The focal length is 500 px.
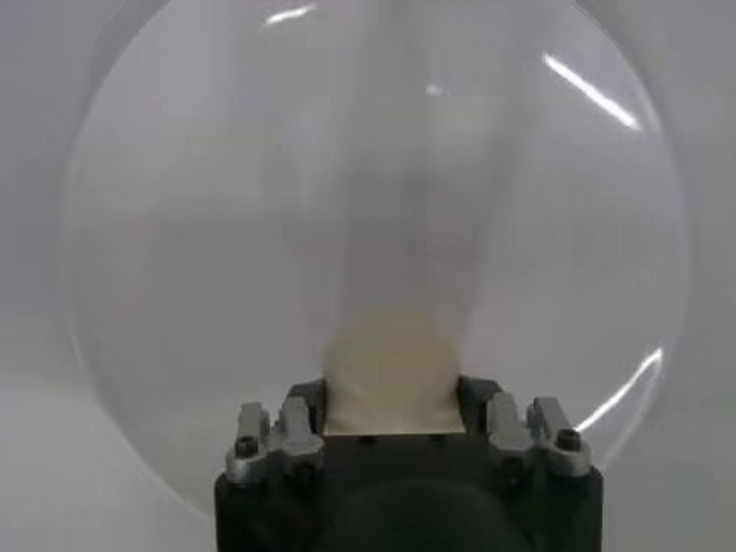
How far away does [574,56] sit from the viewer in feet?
0.855

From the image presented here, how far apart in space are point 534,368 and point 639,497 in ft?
0.324

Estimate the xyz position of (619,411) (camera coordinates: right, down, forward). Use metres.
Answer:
(0.137, 0.074, 0.262)

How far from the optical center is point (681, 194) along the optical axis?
263mm

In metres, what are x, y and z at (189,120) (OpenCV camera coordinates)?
(-0.090, -0.079, 0.254)

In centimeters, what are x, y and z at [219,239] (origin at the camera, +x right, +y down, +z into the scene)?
(-7.7, -1.9, 25.9)

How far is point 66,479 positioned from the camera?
0.258 m

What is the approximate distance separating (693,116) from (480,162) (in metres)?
0.134

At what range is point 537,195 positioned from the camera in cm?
27.2

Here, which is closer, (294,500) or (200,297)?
(294,500)

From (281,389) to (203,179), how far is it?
0.382 ft

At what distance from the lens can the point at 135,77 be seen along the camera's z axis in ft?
0.794

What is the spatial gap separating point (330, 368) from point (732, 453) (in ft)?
0.799

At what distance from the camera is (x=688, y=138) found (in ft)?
0.932

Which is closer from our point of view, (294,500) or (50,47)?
(294,500)

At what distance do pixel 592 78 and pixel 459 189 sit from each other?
0.092m

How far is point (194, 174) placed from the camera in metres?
0.256

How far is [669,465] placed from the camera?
10.88 inches

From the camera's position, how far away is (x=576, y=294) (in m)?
0.272

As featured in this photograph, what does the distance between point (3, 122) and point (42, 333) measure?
4.43 inches

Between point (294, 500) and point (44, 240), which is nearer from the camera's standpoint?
point (294, 500)
